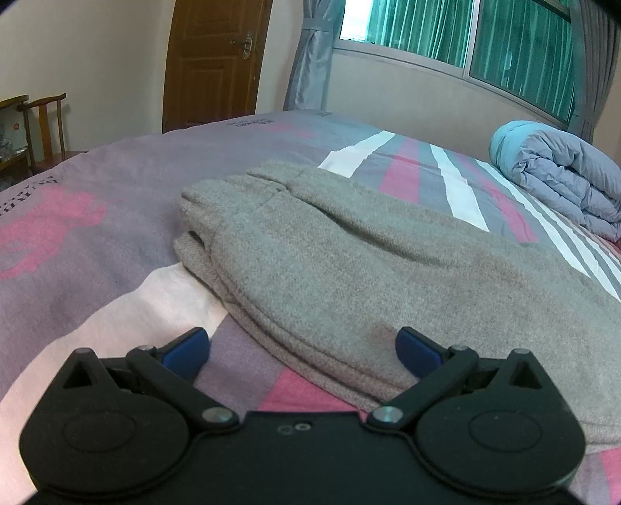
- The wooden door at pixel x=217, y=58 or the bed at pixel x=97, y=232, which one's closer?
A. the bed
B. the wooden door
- A
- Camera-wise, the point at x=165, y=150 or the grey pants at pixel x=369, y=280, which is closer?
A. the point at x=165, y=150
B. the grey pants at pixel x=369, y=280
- B
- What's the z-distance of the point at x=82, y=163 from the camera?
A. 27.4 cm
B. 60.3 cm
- A
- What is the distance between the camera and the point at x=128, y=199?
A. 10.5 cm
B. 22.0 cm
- B
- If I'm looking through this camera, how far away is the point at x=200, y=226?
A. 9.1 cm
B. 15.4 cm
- B
